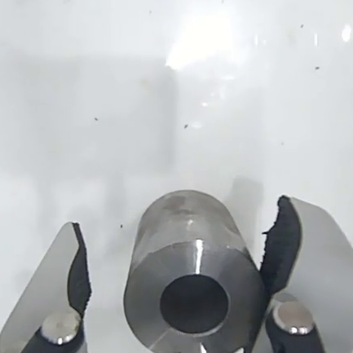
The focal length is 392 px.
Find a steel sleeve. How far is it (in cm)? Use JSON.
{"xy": [191, 287], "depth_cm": 9.9}
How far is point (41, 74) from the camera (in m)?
0.130
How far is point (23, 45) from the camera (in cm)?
12.8
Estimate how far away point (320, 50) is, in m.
0.124
